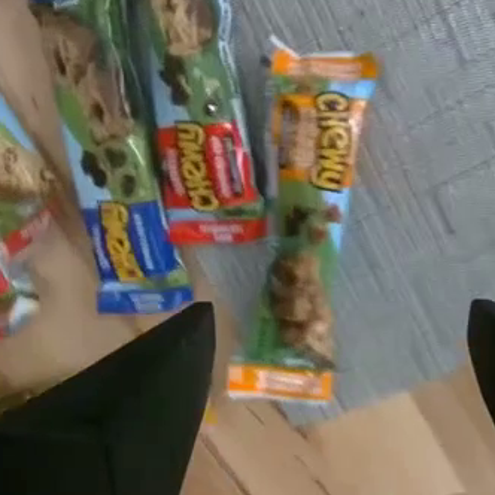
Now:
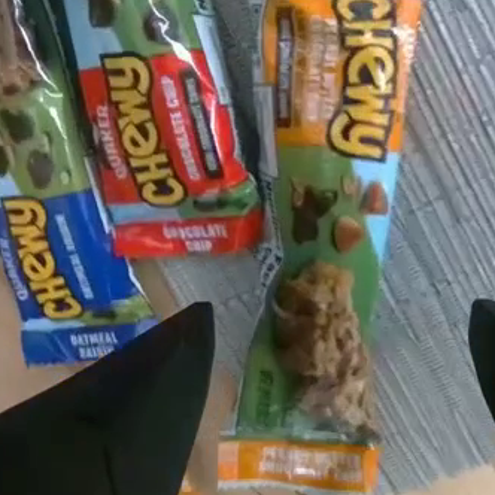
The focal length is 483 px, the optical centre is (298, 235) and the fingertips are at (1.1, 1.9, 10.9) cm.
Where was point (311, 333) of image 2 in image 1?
[293, 293]
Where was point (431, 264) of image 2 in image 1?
[370, 255]
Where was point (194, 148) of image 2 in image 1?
[227, 178]
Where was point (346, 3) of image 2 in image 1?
[322, 101]
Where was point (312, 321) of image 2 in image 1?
[294, 285]
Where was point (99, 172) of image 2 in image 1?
[163, 189]
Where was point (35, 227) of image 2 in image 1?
[119, 221]
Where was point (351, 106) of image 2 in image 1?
[322, 160]
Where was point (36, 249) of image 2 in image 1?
[118, 235]
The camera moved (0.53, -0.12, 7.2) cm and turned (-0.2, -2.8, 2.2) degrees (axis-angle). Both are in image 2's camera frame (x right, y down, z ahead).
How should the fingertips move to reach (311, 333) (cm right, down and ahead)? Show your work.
Same point in image 1: (293, 293)
Lens distortion: small
Corrected for the turn = (293, 293) rotated by (0.2, 2.8, -2.2) degrees = (319, 291)
Shift in y = 291 - 333 = -42 px
Pixels from centre = 291 - 235 = 56 px
Depth = (focal length * move down - pixels from centre * move ahead) / shift = (483 * (-0.12) - 56 * 7.2) / (-42) = (-57.96 - 403.2) / (-42) = -461.16 / (-42) = 11.0 cm
Right of the camera = (x - centre x) * depth / focal length = (311 - 298) * 11.0 / 483 = 0.3 cm
Down from the camera = (y - centre y) * depth / focal length = (333 - 235) * 11.0 / 483 = 2.2 cm
Offset = (right, down, depth) - fingertips = (0.3, 2.2, 11.0) - (1.1, 1.9, 10.9) = (-0.8, 0.3, 0.1) cm
Would the fingertips close on that exact spot? yes
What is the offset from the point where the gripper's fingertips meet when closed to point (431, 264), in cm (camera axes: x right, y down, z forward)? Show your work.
Same point in image 1: (370, 255)
Lens distortion: small
Corrected for the turn = (370, 255) rotated by (0.2, 2.8, -2.2) degrees = (395, 250)
Shift in x = 395 - 431 = -36 px
Pixels from centre = 395 - 298 = 97 px
Depth = (focal length * move right - pixels from centre * move ahead) / shift = (483 * 0.53 - 97 * 7.2) / (-36) = (255.99 - 698.4) / (-36) = -442.41 / (-36) = 12.3 cm
Right of the camera = (x - centre x) * depth / focal length = (431 - 298) * 12.3 / 483 = 3.4 cm
Down from the camera = (y - centre y) * depth / focal length = (264 - 235) * 12.3 / 483 = 0.7 cm
Offset = (right, down, depth) - fingertips = (3.4, 0.7, 12.3) - (1.1, 1.9, 10.9) = (2.3, -1.2, 1.4) cm
Would the fingertips close on that exact spot? no
